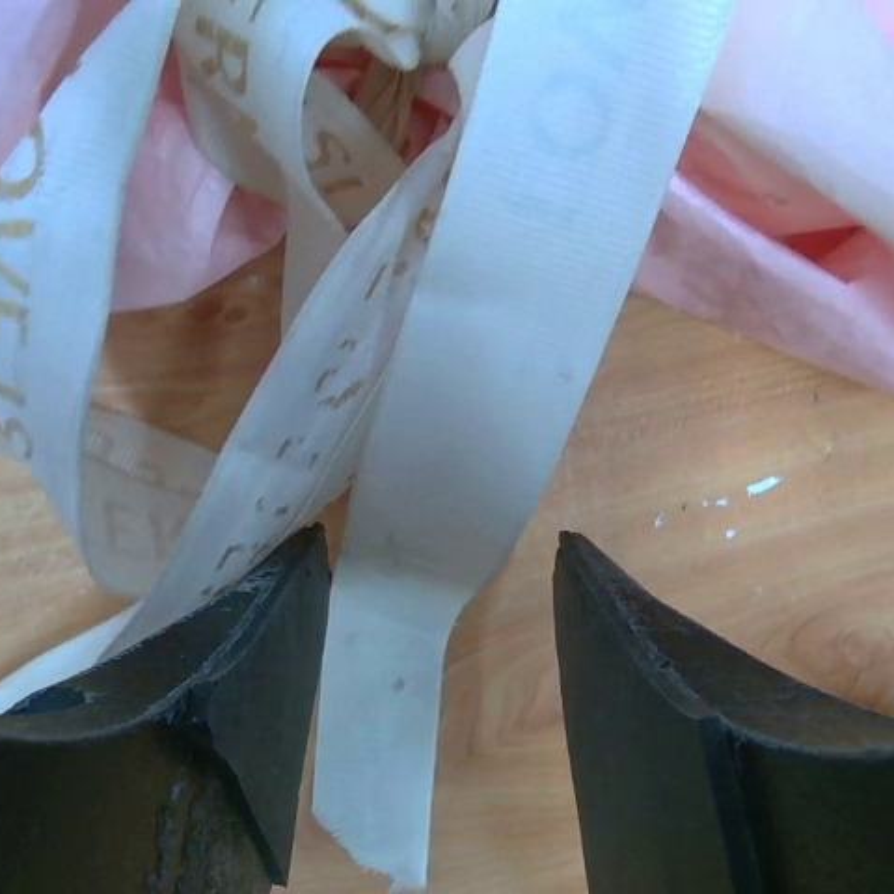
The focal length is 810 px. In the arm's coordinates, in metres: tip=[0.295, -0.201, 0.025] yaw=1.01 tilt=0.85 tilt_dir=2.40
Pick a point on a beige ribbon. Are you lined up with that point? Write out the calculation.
Beige ribbon: pixel (483, 392)
Where the gripper would land if lowered vertically: (440, 549)
Error right in the image ≈ -0.003 m
Error up in the image ≈ 0.029 m
Image right, in the arm's axes = (cos(yaw), sin(yaw)) = (cos(1.01), sin(1.01)) = (0.532, 0.847)
Image up, in the arm's axes = (-sin(yaw), cos(yaw)) = (-0.847, 0.532)
Move = error right × image right + error up × image up = -0.003 × (0.532, 0.847) + 0.029 × (-0.847, 0.532) = (-0.026, 0.013) m
Goal = tip + move = (0.295, -0.201) + (-0.026, 0.013) = (0.269, -0.188) m
Distance to move = √((-0.026)² + 0.013²) = 0.029 m
Lined up (within 0.02 m)? 0.029 ≥ 0.02, so no
